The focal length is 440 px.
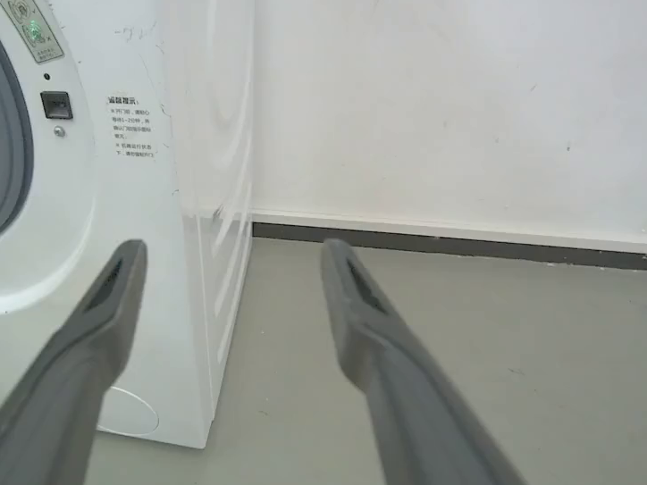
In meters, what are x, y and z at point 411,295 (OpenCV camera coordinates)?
(0.161, 0.100, 0.900)

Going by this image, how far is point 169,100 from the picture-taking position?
0.291 metres

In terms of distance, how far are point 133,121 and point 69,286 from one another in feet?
0.643

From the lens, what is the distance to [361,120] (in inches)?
32.75

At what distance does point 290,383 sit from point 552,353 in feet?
1.444

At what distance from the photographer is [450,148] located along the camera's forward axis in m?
0.870

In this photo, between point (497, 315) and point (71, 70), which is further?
point (497, 315)

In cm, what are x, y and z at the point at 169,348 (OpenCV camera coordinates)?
(-16.2, 11.3, 44.7)

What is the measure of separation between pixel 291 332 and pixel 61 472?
2.431 feet

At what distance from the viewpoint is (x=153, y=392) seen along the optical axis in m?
0.495

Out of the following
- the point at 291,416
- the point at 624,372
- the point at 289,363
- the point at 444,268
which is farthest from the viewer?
the point at 444,268

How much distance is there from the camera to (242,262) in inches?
31.86

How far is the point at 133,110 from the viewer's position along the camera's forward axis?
29.2 cm

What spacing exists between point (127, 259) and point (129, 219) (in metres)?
0.281

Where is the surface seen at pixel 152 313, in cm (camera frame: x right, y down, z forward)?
(-16.8, 7.1, 41.4)

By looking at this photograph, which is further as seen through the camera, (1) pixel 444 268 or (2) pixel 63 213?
(1) pixel 444 268

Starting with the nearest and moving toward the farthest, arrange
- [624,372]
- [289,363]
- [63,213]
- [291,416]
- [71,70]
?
[71,70] → [63,213] → [291,416] → [289,363] → [624,372]

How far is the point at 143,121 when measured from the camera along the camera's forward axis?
297mm

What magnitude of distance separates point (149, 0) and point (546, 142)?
788mm

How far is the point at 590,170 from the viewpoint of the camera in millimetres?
902

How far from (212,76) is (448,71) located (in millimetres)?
500

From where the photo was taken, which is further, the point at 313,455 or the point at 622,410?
the point at 622,410

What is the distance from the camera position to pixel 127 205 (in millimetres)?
339
